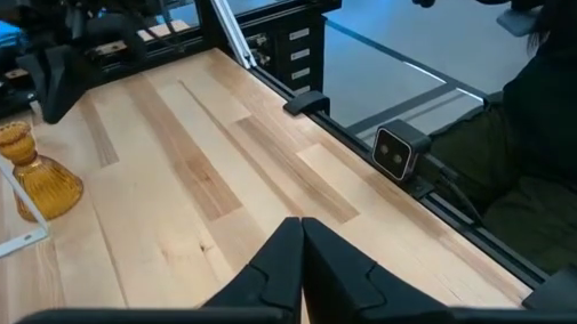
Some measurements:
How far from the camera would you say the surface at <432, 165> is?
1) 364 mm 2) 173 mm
1) 364 mm
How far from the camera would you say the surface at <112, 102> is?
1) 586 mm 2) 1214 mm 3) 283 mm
1) 586 mm
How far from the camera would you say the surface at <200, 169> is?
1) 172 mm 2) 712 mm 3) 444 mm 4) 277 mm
3) 444 mm
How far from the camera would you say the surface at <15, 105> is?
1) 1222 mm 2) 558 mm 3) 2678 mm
2) 558 mm
